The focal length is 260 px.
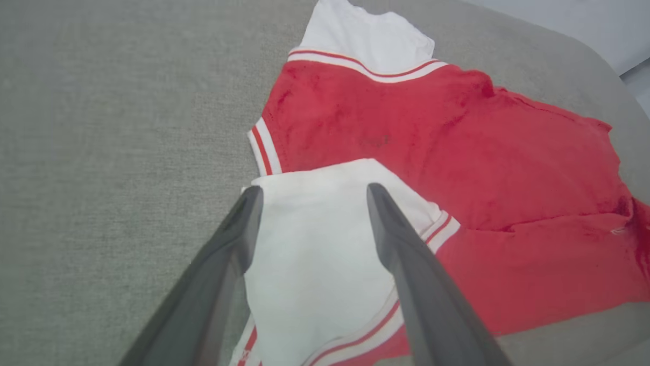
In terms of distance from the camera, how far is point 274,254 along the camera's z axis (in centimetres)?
16.2

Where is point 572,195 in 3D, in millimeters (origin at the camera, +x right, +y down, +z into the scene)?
(255, 13, 261)

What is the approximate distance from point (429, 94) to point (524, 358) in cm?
23.0

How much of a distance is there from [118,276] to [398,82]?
0.255 metres

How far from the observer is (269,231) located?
16.6 cm

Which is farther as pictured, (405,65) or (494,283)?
(405,65)

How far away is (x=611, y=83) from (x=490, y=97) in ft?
1.104

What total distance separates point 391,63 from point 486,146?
0.123 meters

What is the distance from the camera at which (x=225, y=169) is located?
0.179m

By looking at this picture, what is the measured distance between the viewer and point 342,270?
0.165 meters

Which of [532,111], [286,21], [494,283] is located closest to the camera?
[494,283]

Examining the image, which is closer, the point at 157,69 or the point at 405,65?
the point at 157,69

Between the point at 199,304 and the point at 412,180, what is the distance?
182 millimetres

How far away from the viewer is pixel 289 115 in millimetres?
194

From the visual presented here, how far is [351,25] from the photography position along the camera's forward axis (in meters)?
0.272

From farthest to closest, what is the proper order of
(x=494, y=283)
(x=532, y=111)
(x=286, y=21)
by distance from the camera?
(x=532, y=111), (x=286, y=21), (x=494, y=283)

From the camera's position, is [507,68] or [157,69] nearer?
[157,69]

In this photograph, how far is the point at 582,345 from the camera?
21.4 centimetres

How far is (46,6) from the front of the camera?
0.196m

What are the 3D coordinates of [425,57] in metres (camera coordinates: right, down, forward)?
(0.105, -0.131, 0.267)

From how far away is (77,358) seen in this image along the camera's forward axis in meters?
0.129

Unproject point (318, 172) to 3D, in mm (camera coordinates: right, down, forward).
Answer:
(-4, -8, 187)

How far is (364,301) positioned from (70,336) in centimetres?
15.7
